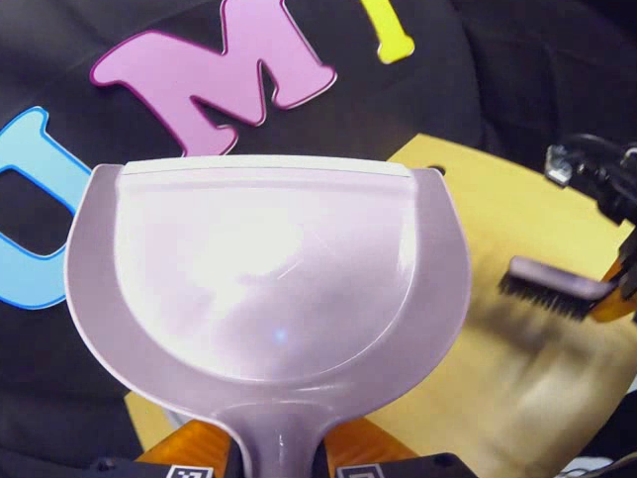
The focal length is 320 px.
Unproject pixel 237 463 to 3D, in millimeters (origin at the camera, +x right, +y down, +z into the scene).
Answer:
(-24, 83, 76)

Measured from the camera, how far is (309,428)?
0.310ft

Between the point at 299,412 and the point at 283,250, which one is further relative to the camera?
the point at 283,250

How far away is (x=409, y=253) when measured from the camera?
0.166 metres

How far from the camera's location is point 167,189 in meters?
0.147

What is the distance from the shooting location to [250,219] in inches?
6.06

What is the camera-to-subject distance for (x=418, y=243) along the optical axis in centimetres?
16.6

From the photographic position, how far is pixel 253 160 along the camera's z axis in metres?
0.153

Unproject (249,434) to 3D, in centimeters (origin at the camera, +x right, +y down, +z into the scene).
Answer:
(-2.2, 7.8, 9.0)

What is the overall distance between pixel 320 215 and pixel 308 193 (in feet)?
0.046

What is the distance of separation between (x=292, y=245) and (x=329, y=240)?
0.019 m

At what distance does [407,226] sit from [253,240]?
3.26 inches

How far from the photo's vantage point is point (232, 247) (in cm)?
15.0

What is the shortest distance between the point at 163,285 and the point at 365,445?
120 millimetres

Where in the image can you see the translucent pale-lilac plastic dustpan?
(267,269)

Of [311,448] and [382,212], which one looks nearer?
[311,448]

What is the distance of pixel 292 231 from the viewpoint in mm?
157
